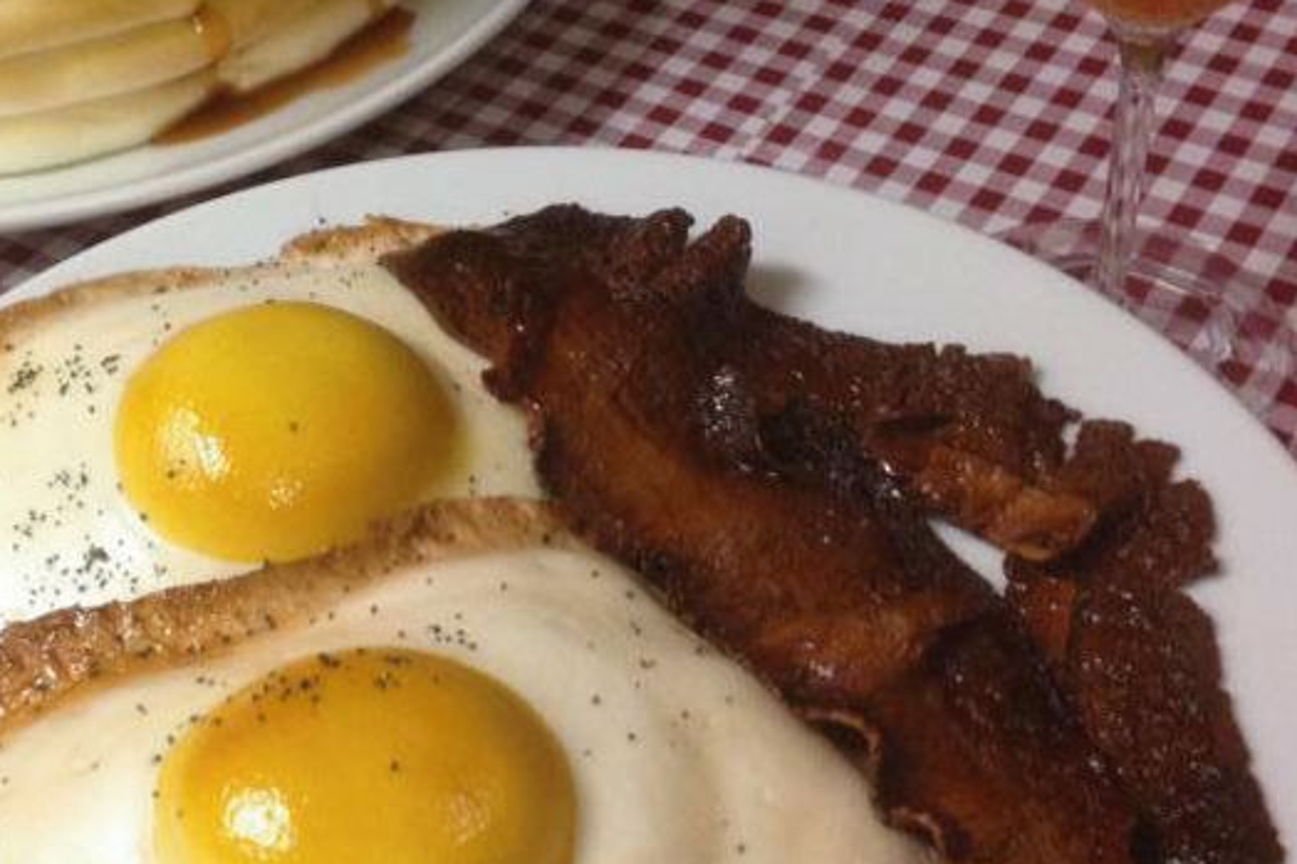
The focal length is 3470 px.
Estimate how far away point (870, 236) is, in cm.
59.4
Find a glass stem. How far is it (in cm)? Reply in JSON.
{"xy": [1129, 159], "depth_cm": 61.0}
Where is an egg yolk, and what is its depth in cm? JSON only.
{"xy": [362, 820], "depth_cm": 46.1}
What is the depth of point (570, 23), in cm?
70.9
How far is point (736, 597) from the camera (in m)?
0.520
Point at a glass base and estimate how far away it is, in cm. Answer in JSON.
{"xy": [1189, 308], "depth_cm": 62.3}
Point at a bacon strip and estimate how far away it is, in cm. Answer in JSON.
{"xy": [926, 743], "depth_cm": 49.9}
